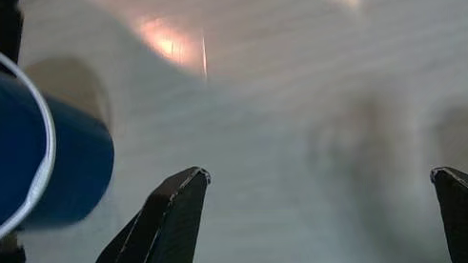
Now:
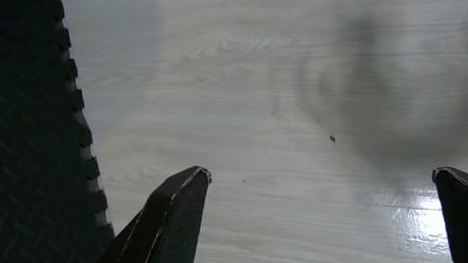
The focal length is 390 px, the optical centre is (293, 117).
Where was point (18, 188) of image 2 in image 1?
out of view
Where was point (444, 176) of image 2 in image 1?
on the gripper
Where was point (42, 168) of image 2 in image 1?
out of view
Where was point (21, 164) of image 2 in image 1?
out of view
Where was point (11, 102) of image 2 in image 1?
out of view
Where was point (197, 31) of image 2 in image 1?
out of view
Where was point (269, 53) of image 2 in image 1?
out of view
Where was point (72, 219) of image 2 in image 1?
out of view
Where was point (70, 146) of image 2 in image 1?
out of view
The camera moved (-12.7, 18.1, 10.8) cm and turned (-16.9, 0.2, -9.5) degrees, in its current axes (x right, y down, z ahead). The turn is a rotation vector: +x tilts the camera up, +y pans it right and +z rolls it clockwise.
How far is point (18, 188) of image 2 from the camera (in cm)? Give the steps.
Same point in image 1: out of view, so can't triangulate
Depth ≈ 52.5 cm
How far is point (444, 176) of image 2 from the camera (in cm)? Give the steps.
Same point in image 1: it moves with the camera, so can't triangulate
Depth ≈ 10.7 cm
